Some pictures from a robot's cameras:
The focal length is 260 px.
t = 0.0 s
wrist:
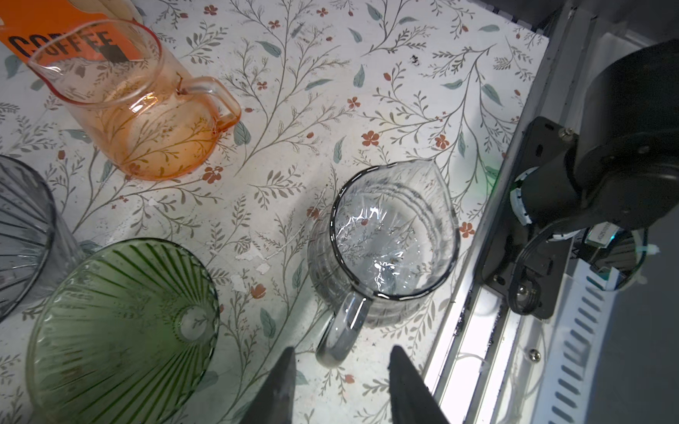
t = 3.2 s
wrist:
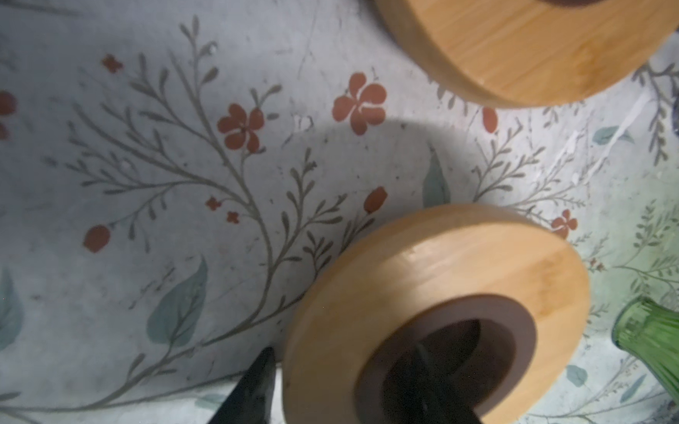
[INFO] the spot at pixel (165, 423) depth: 0.094 meters
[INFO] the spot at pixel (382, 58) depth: 0.078 meters
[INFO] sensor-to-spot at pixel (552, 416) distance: 0.152 meters
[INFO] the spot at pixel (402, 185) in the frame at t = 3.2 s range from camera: 0.091 meters
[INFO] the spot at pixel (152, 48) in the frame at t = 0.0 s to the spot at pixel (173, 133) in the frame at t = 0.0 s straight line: 0.062 meters
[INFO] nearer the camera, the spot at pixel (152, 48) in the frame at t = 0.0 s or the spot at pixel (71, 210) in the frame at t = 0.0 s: the spot at pixel (152, 48) in the frame at t = 0.0 s
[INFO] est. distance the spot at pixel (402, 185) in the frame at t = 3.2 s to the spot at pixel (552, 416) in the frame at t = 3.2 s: 0.173 meters
